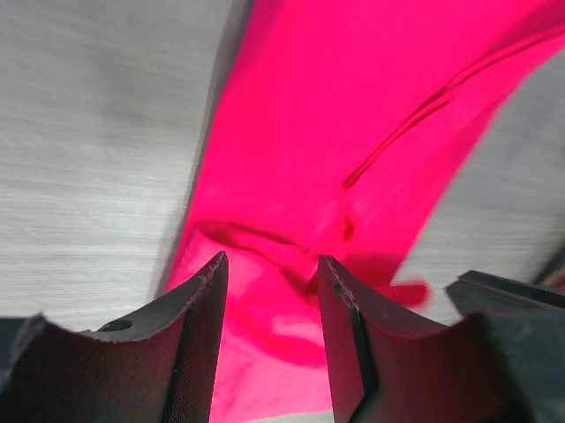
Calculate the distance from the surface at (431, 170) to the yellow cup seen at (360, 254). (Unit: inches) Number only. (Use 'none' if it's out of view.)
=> none
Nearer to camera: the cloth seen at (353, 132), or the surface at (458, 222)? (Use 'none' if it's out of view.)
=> cloth seen at (353, 132)
